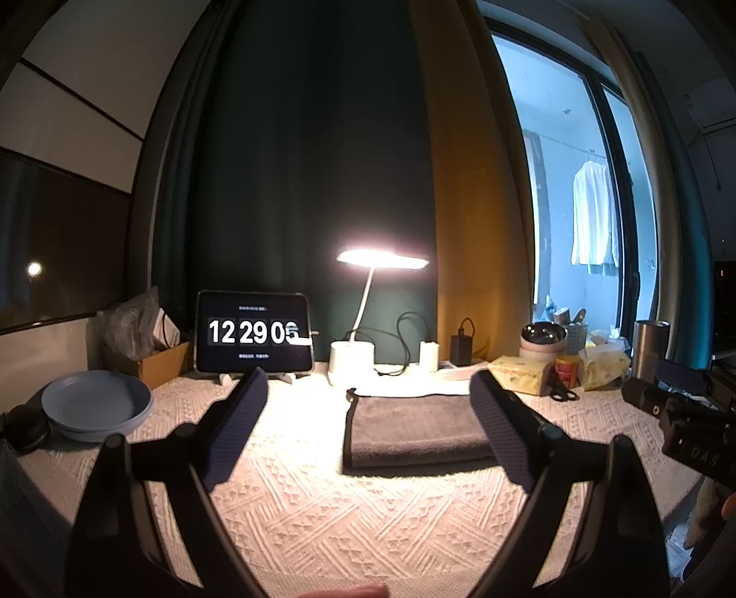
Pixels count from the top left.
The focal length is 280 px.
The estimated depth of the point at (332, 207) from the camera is 61.2 cm.
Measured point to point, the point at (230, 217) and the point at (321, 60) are 50.0 cm apart.
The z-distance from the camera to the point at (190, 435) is 6.6 cm.
